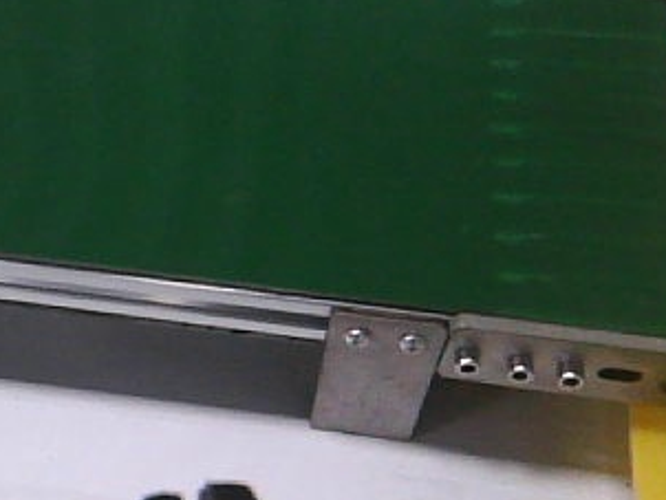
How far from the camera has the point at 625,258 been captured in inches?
12.79

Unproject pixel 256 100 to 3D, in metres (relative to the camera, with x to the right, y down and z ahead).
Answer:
(-0.025, -0.048, 0.350)

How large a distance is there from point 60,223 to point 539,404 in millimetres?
173

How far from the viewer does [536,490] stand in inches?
14.00

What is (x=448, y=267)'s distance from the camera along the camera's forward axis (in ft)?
1.039

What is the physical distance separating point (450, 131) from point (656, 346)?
3.63 inches

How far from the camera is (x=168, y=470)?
0.345m

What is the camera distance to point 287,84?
1.165 ft

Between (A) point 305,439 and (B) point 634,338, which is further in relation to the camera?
(A) point 305,439

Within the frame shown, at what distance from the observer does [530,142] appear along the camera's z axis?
1.148 ft

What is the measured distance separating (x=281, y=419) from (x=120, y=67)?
0.423 ft

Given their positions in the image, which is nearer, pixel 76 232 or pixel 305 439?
pixel 76 232

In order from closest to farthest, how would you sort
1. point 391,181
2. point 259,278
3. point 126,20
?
point 259,278 → point 391,181 → point 126,20

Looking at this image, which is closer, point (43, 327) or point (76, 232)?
point (76, 232)

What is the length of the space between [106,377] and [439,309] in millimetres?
123

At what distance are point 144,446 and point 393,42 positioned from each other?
15.9cm

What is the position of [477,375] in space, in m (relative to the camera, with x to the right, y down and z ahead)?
(0.041, 0.036, 0.314)

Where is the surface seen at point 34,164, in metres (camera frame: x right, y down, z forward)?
(-0.091, -0.027, 0.324)

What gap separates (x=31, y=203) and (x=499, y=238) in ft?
0.454

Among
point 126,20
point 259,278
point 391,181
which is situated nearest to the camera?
point 259,278

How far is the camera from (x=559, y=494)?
355mm

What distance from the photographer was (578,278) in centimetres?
31.8

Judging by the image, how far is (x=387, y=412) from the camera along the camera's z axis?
345 mm
